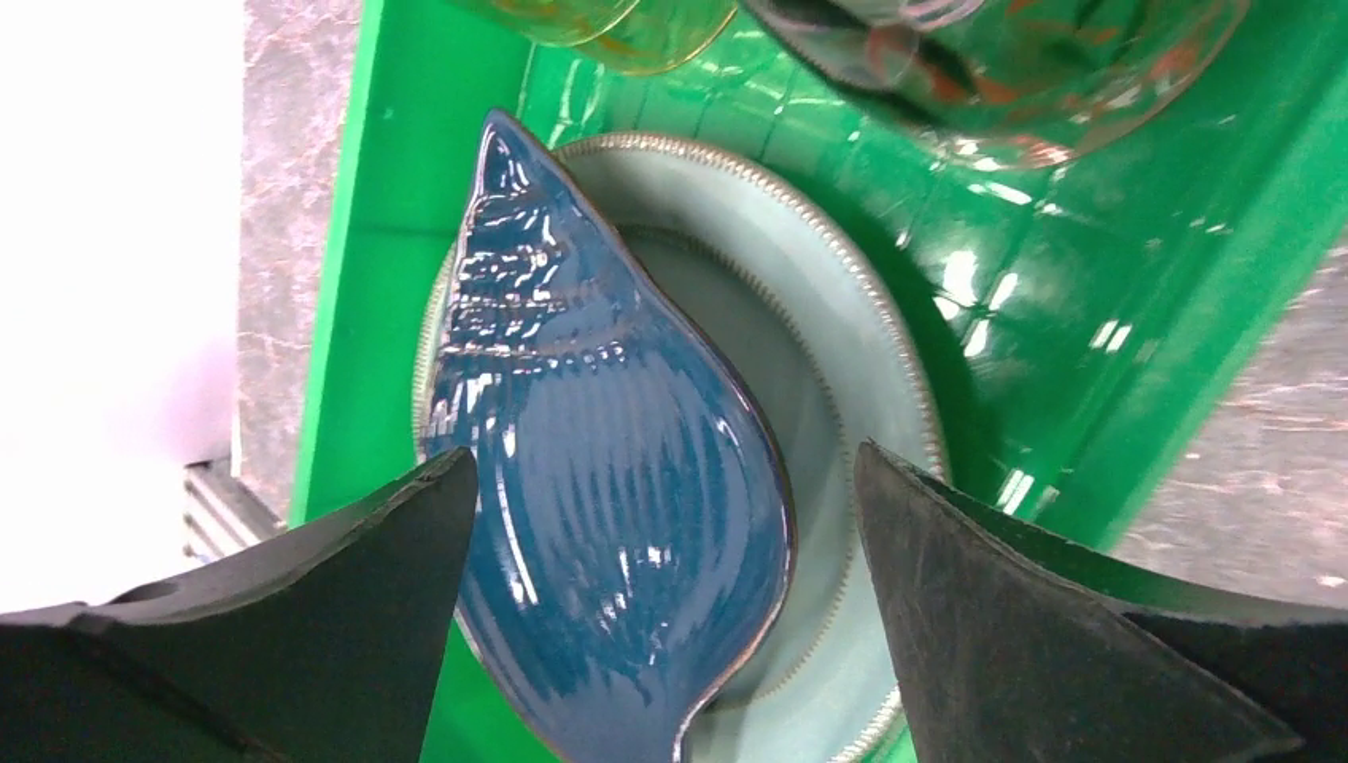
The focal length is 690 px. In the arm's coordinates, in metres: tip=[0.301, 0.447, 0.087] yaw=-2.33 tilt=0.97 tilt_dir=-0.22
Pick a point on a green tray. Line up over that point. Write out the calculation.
Green tray: at (1092, 278)
Where the gripper would land: (727, 444)
Offset right in the picture: about 0.072 m
Offset up in the picture: about 0.040 m
Picture right, in the arm's axes = (cos(yaw), sin(yaw)) = (cos(-2.33), sin(-2.33)) = (-0.688, -0.725)
Picture up, in the arm's axes = (-sin(yaw), cos(yaw)) = (0.725, -0.688)
Move = offset right * picture right + offset up * picture up = 0.072 * (-0.688, -0.725) + 0.040 * (0.725, -0.688) = (-0.021, -0.080) m
Target = tip + move = (0.301, 0.447) + (-0.021, -0.080) = (0.280, 0.367) m
Distance to move = sqrt((-0.021)^2 + (-0.080)^2) = 0.083 m
Lined up before the move (within 0.02 m)? 0.083 >= 0.02, so no
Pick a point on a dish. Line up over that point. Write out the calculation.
Dish: at (630, 568)
Where the gripper would land: (727, 444)
Offset right in the picture: about -0.034 m
Offset up in the picture: about -0.041 m
Picture right, in the arm's axes = (cos(yaw), sin(yaw)) = (cos(-2.33), sin(-2.33)) = (-0.688, -0.725)
Picture up, in the arm's axes = (-sin(yaw), cos(yaw)) = (0.725, -0.688)
Move = offset right * picture right + offset up * picture up = -0.034 * (-0.688, -0.725) + (-0.041) * (0.725, -0.688) = (-0.006, 0.053) m
Target = tip + move = (0.301, 0.447) + (-0.006, 0.053) = (0.295, 0.500) m
Distance to move = sqrt((-0.006)^2 + 0.053^2) = 0.053 m
Lined up before the move (within 0.02 m)? 0.053 >= 0.02, so no
